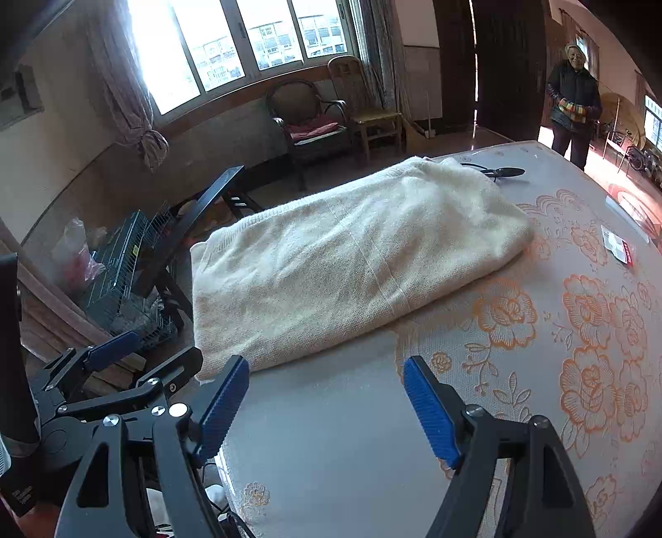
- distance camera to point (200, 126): 62.6 in
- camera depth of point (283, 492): 7.1 in
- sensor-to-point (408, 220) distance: 11.4 in
